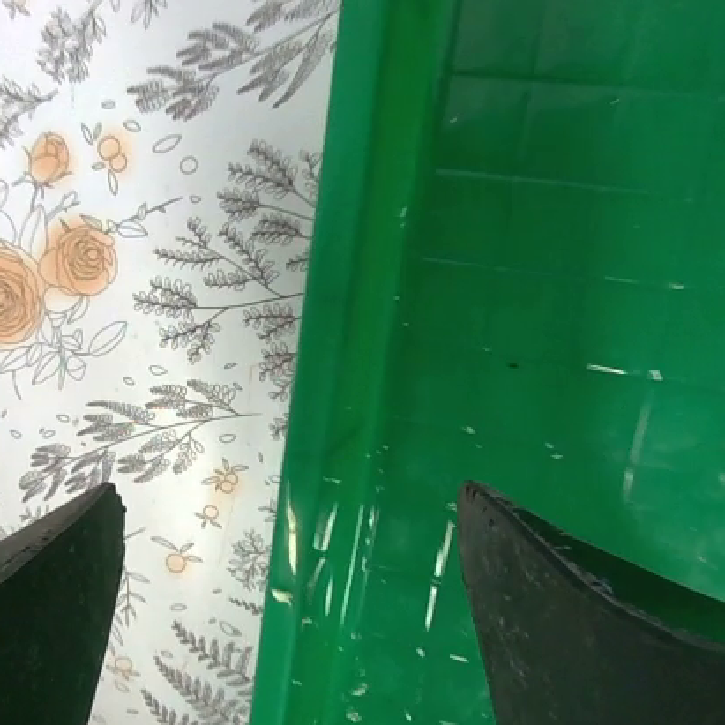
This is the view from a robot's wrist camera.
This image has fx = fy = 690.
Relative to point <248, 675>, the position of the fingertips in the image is higher.
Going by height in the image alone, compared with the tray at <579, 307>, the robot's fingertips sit lower.
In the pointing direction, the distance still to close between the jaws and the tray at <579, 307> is 82 millimetres.
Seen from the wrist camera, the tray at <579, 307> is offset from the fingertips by 91 millimetres right.
